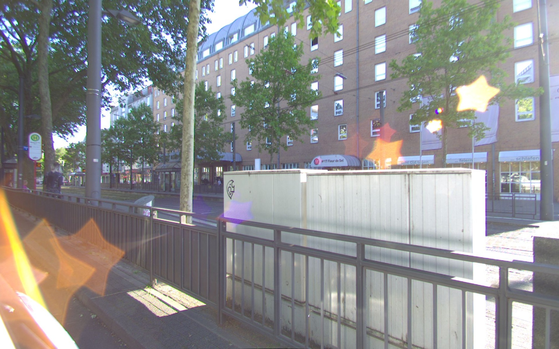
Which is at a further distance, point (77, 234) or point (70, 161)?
point (70, 161)

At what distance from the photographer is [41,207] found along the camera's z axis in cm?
884

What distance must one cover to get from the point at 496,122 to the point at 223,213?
18.3 metres

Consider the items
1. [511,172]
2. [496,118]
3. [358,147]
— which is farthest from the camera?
[358,147]

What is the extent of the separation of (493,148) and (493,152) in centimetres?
35

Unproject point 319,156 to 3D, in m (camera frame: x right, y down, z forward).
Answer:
(4.69, -1.75, 30.93)

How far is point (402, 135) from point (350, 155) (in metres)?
5.68

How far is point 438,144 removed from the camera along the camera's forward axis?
21.4m

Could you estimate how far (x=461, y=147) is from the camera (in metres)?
24.4

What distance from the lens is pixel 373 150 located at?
97.5 ft

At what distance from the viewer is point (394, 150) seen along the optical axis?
93.0ft

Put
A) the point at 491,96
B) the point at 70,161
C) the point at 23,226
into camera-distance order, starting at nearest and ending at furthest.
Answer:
the point at 23,226 → the point at 491,96 → the point at 70,161

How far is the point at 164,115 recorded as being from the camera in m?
62.6

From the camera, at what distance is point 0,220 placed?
33.8 ft

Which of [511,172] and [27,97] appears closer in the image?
[27,97]

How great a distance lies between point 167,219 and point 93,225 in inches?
194

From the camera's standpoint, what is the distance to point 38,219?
29.0 ft

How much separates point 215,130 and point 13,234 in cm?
2449

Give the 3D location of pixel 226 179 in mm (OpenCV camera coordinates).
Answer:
(-510, 60, 3069)

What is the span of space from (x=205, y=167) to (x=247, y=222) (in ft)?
136

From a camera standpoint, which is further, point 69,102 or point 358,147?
point 358,147

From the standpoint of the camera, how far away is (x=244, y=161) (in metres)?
43.7

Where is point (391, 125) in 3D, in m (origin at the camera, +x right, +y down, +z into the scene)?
(11.44, -4.56, 28.53)
